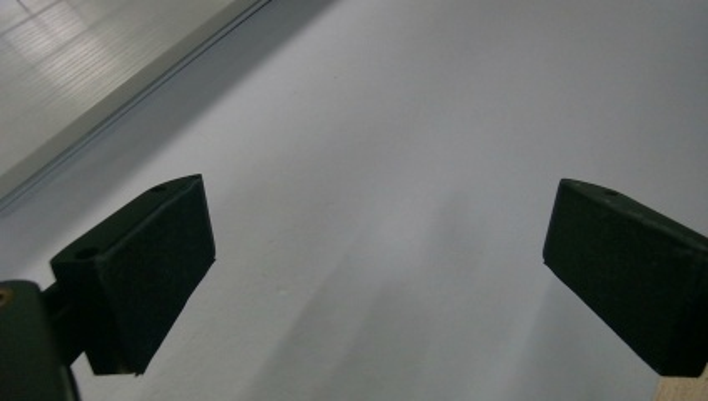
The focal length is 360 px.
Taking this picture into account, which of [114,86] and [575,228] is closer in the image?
[575,228]

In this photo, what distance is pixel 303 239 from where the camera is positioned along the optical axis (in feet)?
0.51

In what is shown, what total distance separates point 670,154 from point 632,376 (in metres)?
0.10

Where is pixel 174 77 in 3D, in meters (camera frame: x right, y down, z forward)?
(-0.108, -0.074, 0.217)

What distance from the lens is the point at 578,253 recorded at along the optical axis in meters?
0.08

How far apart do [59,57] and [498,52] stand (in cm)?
25.8

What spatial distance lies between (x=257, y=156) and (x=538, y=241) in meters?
0.13

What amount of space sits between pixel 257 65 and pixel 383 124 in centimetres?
8.9

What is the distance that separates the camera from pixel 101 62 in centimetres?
20.9

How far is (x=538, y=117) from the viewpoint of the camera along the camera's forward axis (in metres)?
0.18

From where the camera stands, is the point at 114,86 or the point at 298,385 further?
the point at 114,86

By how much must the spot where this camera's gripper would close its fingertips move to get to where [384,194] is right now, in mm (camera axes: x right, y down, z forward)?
(4, -5, 51)

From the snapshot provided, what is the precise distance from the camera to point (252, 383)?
127 millimetres

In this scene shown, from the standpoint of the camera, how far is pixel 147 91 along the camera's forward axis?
20.9cm

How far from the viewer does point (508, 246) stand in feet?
0.47

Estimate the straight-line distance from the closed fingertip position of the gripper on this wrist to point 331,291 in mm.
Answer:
49

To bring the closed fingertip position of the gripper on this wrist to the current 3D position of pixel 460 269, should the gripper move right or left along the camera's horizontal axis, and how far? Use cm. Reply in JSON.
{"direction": "right", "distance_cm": 3.2}

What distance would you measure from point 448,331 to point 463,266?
0.086ft

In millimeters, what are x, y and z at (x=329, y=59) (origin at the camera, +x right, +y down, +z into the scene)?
(-14, -83, 213)

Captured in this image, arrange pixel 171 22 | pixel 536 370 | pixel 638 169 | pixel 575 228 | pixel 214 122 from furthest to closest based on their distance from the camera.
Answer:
pixel 171 22 → pixel 214 122 → pixel 638 169 → pixel 536 370 → pixel 575 228

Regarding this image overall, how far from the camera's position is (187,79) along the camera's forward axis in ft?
0.71

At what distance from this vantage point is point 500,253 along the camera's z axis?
0.14 metres

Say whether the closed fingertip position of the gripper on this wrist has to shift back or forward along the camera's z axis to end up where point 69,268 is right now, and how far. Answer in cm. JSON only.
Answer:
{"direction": "back", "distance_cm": 5.1}

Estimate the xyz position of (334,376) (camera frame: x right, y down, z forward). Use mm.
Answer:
(-7, 61, 126)

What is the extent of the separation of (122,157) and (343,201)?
0.12 meters

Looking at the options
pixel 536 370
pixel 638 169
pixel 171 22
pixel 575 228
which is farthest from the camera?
pixel 171 22

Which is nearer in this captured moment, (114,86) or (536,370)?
(536,370)
